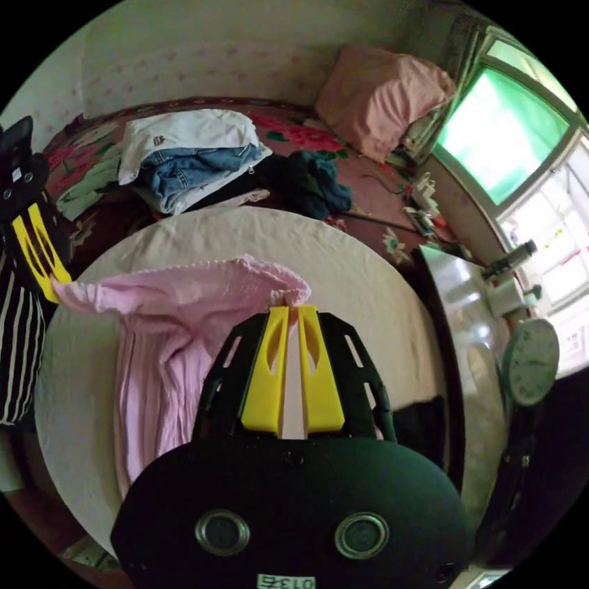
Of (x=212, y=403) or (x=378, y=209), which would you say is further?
(x=378, y=209)

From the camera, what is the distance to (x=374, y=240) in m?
0.613

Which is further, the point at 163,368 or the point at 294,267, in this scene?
the point at 294,267

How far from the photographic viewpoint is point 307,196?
0.533 m

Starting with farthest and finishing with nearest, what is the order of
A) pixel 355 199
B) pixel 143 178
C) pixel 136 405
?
pixel 355 199
pixel 143 178
pixel 136 405

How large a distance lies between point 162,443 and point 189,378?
111 millimetres

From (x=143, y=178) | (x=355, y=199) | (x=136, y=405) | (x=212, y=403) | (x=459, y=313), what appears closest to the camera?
(x=212, y=403)

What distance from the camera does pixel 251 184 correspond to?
0.512 m

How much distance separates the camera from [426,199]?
77.0 cm

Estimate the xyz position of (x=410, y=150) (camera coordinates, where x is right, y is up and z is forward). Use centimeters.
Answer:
(77.3, 97.1, 97.6)

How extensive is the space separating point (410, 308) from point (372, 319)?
0.134 meters

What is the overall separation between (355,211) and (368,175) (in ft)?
1.346

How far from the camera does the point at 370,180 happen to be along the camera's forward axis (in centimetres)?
84.3

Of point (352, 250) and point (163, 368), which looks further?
point (352, 250)

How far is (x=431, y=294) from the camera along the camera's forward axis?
460mm

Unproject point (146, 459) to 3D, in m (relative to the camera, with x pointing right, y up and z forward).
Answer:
(-0.220, -0.239, 0.169)

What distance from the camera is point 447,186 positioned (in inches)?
34.50

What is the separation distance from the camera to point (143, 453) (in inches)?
6.79

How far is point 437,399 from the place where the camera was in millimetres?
322

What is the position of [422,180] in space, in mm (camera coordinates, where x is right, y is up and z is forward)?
(651, 593, 783)

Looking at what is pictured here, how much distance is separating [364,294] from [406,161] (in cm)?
131.4

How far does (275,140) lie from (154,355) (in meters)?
1.091

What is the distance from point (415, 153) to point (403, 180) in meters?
0.280
